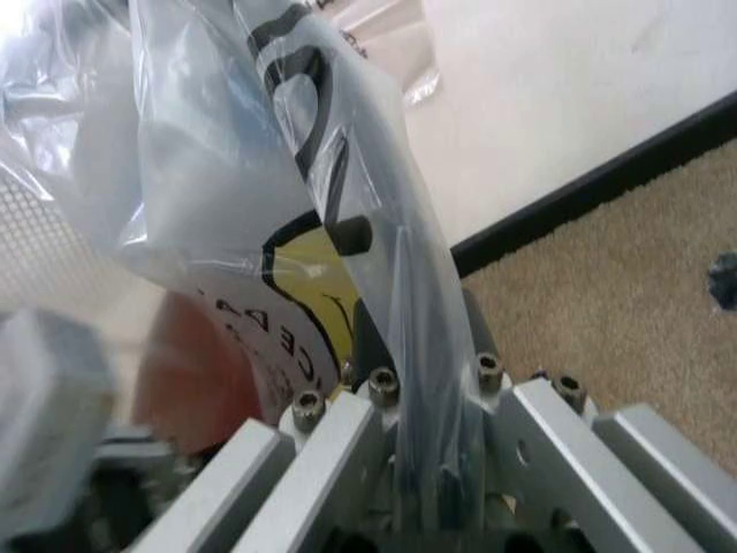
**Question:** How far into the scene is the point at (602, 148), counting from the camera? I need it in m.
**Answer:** approx. 0.456 metres

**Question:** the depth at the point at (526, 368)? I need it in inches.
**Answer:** approx. 17.9 inches

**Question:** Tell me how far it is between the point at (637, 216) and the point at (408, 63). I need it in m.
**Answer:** approx. 0.329 metres

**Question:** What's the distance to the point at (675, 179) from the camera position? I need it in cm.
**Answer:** approx. 46.1 centimetres

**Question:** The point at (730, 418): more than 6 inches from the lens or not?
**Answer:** yes

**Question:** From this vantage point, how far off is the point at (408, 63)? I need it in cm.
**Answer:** approx. 38.4 centimetres

